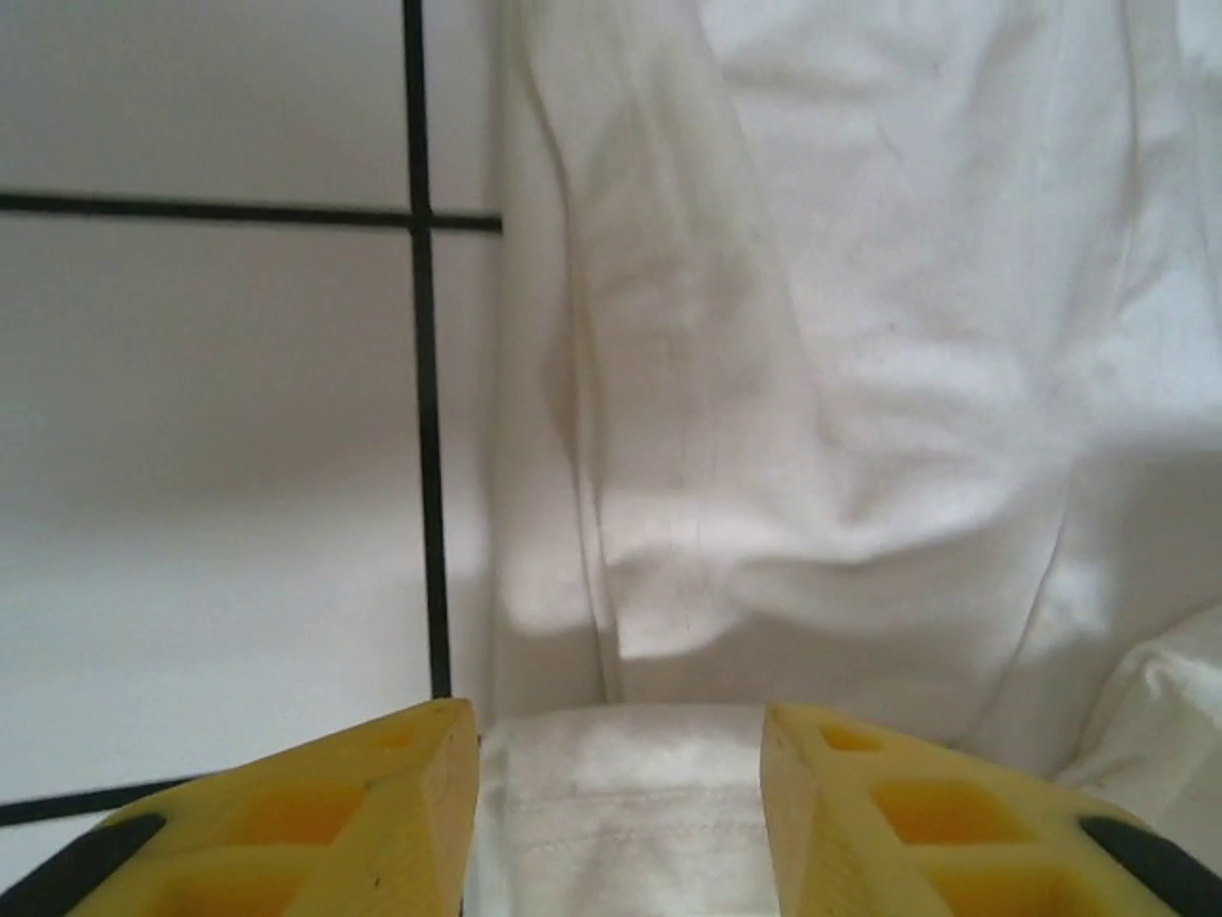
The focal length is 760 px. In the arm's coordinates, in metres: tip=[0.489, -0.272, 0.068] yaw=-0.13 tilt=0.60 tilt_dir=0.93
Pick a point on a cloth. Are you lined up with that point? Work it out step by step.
Cloth: pixel (860, 411)
Going straight down, the gripper lands at: (527, 657)
Offset right in the image ≈ 0.074 m
Offset up in the image ≈ 0.050 m
Image right, in the arm's axes = (cos(yaw), sin(yaw)) = (cos(-0.13), sin(-0.13)) = (0.992, -0.130)
Image up, in the arm's axes = (-sin(yaw), cos(yaw)) = (0.130, 0.992)
Move = offset right × image right + offset up × image up = 0.074 × (0.992, -0.130) + 0.050 × (0.130, 0.992) = (0.080, 0.040) m
Goal = tip + move = (0.489, -0.272) + (0.080, 0.040) = (0.569, -0.232) m
Length of the move = √(0.080² + 0.040²) = 0.089 m
Lined up (within 0.02 m)? 0.089 ≥ 0.02, so no
